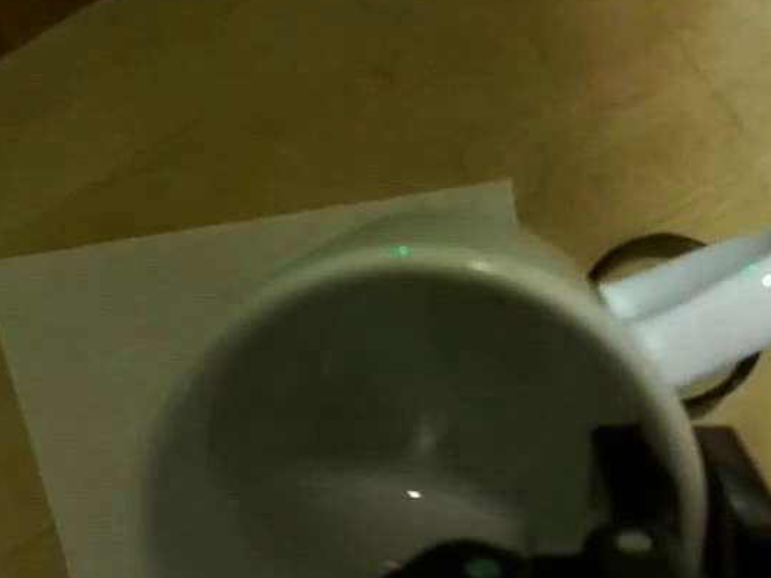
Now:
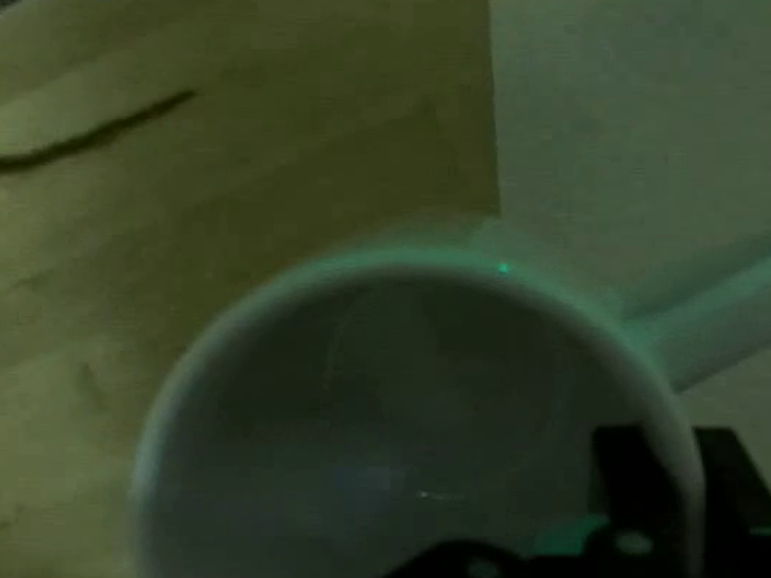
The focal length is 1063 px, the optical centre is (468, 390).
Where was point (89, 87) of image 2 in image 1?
out of view
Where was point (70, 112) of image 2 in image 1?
out of view
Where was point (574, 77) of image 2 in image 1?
[59, 320]
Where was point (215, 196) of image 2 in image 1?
out of view
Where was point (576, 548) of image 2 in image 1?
on the gripper
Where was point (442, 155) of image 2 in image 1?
out of view
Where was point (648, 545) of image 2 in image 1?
on the gripper
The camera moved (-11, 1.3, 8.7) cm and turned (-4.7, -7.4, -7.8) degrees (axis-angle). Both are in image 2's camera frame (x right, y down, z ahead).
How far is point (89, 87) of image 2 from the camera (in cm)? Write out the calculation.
Match in image 1: out of view, so can't triangulate
Depth by eye ≈ 29.5 cm
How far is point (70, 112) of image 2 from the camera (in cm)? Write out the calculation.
Match in image 1: out of view, so can't triangulate
Depth by eye ≈ 29.9 cm
